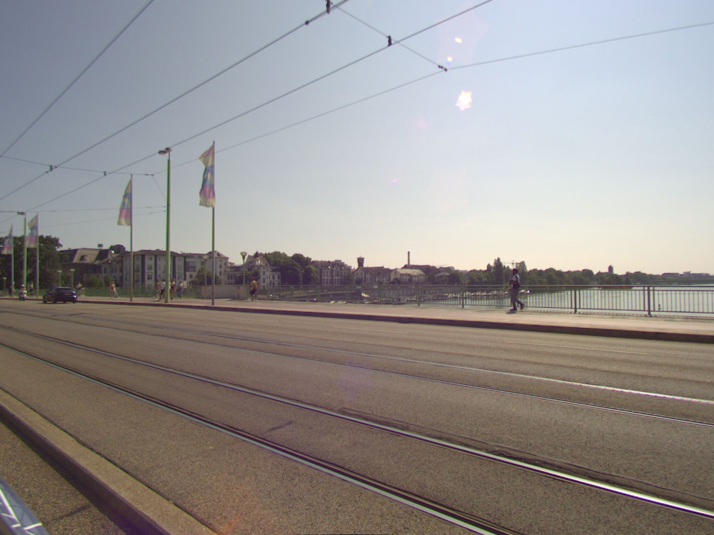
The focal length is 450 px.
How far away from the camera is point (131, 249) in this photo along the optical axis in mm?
35210

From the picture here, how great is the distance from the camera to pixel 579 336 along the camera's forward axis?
41.6ft

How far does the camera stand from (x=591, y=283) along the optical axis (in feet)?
57.3

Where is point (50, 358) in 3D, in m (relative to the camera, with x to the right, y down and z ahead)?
(-5.67, 1.64, 8.14)

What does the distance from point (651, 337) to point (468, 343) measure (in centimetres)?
522

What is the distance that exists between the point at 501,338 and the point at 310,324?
7183mm

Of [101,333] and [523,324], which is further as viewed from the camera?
[523,324]

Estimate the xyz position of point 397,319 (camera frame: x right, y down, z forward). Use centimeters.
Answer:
(156, 197, 1732)

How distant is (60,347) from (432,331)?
9.70m

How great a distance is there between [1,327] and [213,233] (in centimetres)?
1353

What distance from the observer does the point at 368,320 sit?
1825 cm

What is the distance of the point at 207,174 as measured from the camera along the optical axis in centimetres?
2712

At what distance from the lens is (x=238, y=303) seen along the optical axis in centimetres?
3016

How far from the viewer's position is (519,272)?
18.8 m

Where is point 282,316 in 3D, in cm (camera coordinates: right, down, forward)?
(-352, 227, 2102)

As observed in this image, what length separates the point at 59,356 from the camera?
8368 mm

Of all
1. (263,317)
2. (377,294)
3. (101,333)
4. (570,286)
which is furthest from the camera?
(377,294)

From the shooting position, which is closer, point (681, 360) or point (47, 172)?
point (681, 360)

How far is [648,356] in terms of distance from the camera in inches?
340

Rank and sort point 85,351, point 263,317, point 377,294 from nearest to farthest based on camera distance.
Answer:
point 85,351 < point 263,317 < point 377,294

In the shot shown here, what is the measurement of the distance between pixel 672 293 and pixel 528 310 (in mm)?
4979

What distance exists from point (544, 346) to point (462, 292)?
36.5 feet

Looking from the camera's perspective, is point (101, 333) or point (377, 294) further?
point (377, 294)
